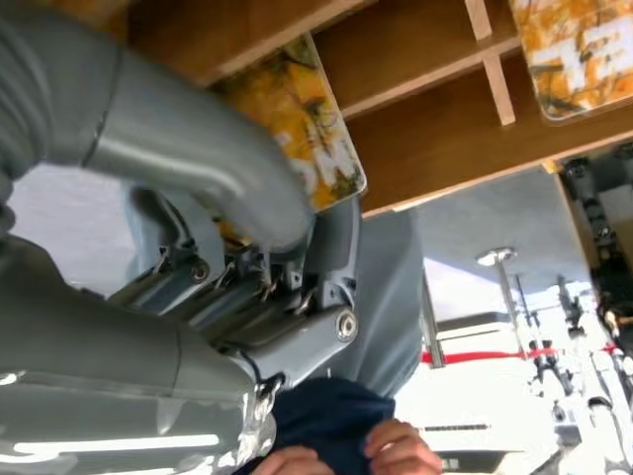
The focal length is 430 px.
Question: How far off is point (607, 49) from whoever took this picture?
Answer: 9.5 centimeters

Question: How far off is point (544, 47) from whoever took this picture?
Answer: 10.2 centimeters

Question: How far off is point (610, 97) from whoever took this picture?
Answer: 9.6 centimeters

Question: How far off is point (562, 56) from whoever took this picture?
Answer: 10.0 centimeters

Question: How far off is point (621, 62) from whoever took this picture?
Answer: 9.4 centimeters

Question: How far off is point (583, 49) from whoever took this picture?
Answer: 9.8 centimeters

